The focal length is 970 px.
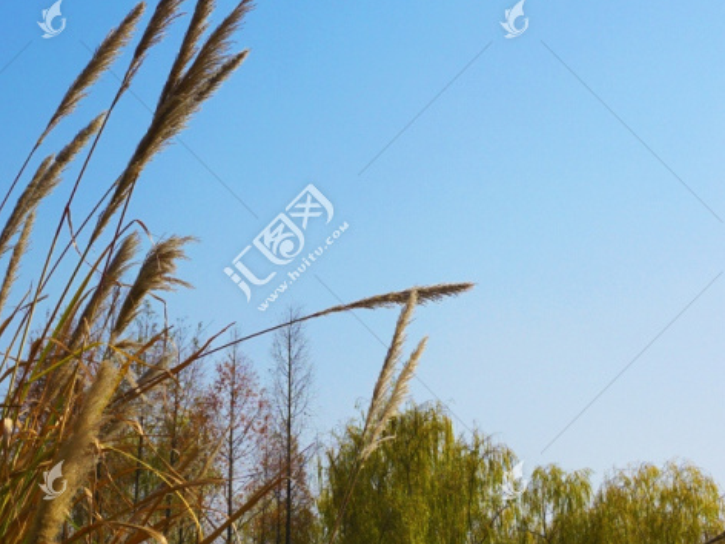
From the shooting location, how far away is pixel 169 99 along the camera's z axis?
1416 millimetres

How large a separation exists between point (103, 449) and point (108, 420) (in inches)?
10.3

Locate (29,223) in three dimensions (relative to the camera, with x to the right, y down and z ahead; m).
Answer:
(-0.62, -0.09, 1.76)

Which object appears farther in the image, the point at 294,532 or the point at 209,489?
the point at 294,532

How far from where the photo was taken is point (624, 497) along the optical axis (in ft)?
64.5

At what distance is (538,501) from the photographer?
65.9 ft

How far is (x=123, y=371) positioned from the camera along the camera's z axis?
135cm

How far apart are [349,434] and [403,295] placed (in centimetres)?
1687

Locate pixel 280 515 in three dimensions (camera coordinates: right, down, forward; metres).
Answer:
(-1.59, 4.67, 18.66)

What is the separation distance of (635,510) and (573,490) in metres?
1.19

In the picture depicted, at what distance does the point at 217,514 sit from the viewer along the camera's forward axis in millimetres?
1915

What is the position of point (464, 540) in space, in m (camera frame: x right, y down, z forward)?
(1.89, 5.03, 18.57)

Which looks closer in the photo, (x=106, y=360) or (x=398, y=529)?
(x=106, y=360)

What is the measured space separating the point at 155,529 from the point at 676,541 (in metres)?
19.4

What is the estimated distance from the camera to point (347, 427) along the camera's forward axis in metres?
18.7

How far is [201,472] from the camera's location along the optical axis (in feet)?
6.47

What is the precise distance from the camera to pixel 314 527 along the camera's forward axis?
64.7 feet

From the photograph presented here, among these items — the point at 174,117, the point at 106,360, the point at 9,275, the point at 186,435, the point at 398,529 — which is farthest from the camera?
the point at 398,529

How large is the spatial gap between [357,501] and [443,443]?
80.1 inches

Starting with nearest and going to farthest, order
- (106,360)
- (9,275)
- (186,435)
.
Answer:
(106,360), (9,275), (186,435)

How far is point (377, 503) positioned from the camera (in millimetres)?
18513

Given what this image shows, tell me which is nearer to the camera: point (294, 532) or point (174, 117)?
point (174, 117)

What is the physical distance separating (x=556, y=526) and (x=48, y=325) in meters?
19.4
